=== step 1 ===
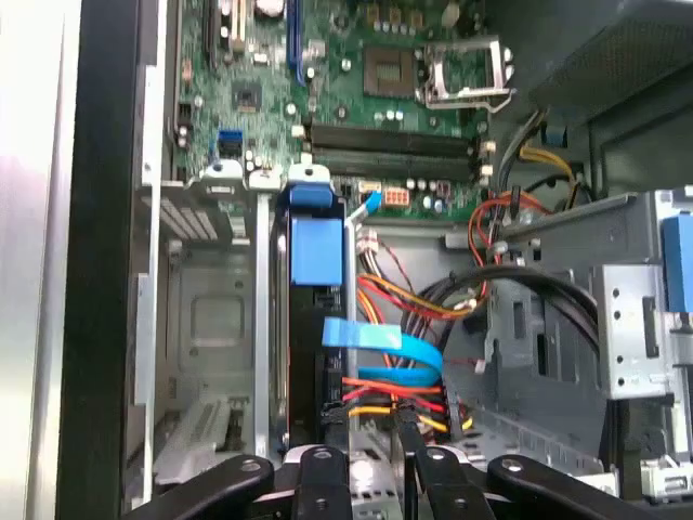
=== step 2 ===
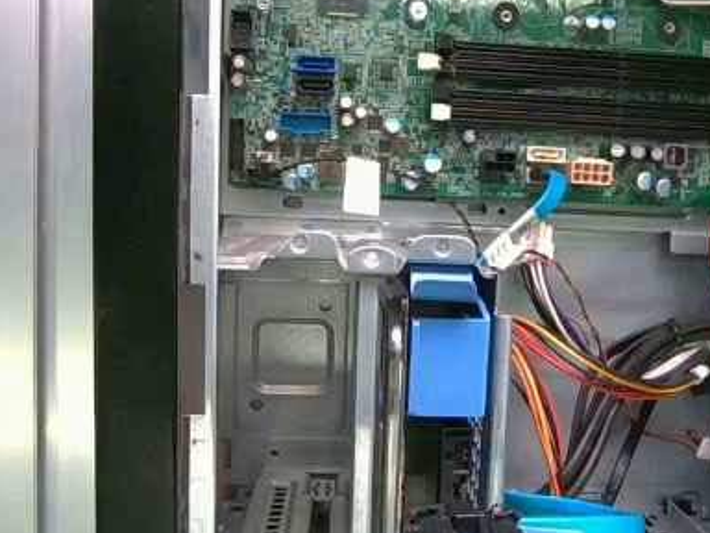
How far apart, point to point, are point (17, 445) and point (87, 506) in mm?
Close to 44 mm.
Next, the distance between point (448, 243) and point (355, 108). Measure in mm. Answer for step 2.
Somewhere around 151 mm.
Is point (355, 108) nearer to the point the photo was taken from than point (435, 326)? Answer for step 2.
Nope.
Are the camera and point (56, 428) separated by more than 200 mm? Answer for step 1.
Yep.
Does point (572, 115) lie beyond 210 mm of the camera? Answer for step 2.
Yep.
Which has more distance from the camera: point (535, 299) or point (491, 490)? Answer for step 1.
Point (535, 299) is deeper.
